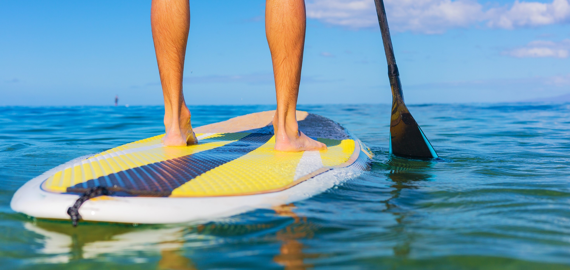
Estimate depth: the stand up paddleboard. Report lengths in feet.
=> 5.3 feet
